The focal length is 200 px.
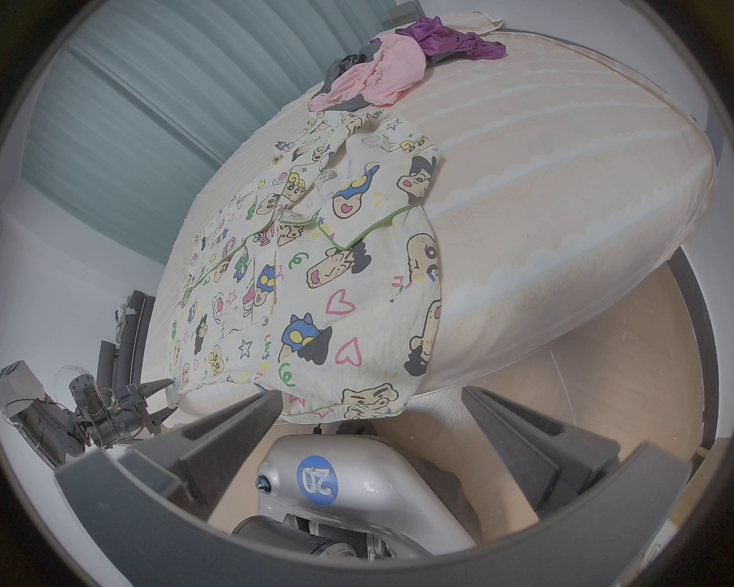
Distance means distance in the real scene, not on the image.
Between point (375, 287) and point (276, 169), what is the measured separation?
366 mm

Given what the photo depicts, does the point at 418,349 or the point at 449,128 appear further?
the point at 449,128

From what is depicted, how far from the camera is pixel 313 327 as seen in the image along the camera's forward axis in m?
0.153

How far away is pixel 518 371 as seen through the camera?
39.3 cm

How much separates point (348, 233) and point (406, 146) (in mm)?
131

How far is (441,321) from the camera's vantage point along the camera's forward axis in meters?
0.125

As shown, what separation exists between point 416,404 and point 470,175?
1.729 feet

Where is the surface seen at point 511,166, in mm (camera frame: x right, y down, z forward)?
(125, -109, 128)

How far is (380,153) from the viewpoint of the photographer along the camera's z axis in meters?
0.202

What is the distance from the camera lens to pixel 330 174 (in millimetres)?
231

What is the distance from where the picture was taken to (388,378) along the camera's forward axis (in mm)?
148

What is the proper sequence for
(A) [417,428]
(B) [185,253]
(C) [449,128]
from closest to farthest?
(C) [449,128], (A) [417,428], (B) [185,253]

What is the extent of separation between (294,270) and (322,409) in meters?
0.139

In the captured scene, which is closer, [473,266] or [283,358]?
[473,266]

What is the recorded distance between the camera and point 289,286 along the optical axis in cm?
17.5

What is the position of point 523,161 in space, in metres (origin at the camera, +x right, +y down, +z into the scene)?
(0.137, -0.115, 0.124)

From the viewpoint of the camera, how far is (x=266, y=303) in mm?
194

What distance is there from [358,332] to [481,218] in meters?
0.123

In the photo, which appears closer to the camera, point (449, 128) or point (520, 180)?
point (520, 180)

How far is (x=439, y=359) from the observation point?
13.6cm

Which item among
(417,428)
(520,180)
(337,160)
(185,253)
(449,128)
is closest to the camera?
(520,180)

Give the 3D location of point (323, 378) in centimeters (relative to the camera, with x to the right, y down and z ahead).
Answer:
(-3.5, 7.0, 15.2)

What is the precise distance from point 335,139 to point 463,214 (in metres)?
0.216
